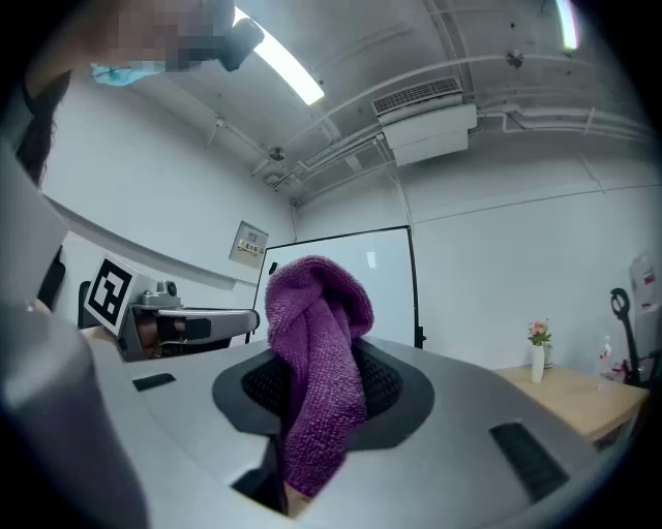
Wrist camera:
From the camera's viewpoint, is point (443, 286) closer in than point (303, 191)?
Yes.

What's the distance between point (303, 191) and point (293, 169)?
Around 48 centimetres.

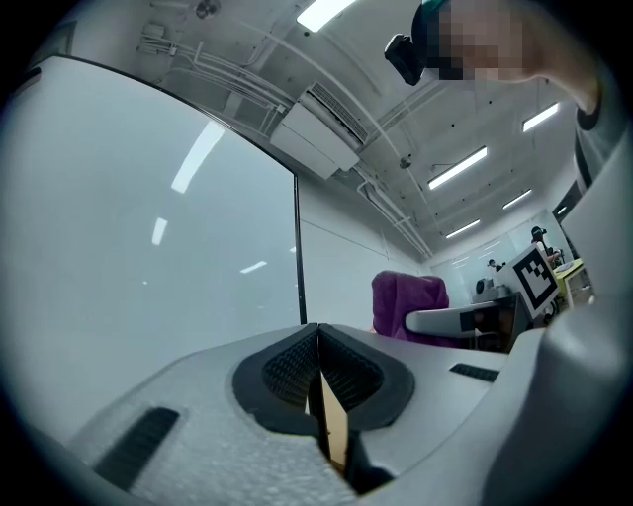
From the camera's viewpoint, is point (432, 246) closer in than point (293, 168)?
No.

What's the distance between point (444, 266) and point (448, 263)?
Around 17 centimetres.

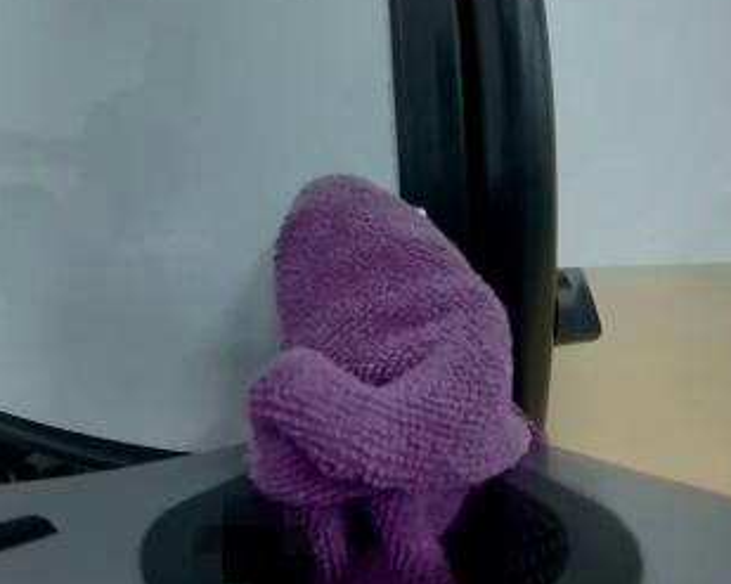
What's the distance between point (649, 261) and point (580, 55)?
Around 44 centimetres.

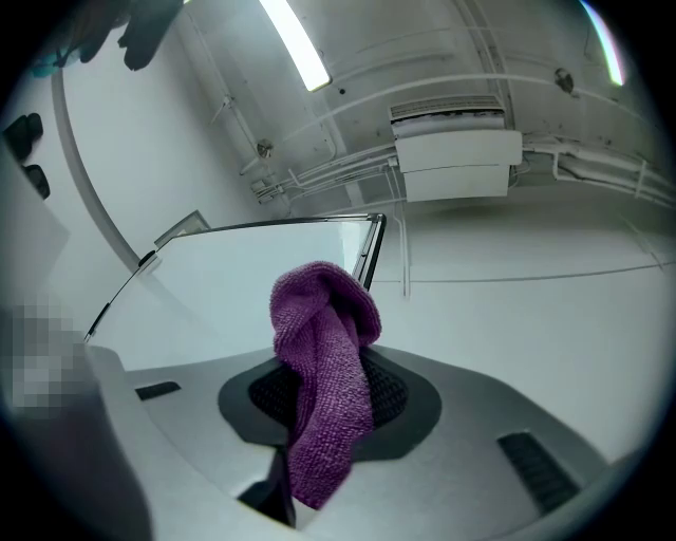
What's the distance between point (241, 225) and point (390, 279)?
Around 88 centimetres.

